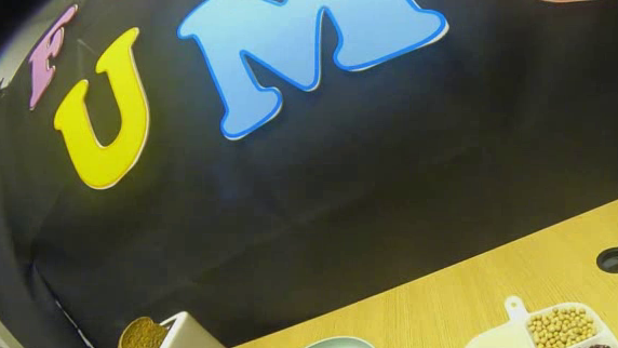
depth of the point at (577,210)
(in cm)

37.5

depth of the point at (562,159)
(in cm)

36.4

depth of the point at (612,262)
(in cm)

26.4

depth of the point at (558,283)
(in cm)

29.2

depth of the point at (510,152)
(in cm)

38.5

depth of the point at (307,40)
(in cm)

42.9

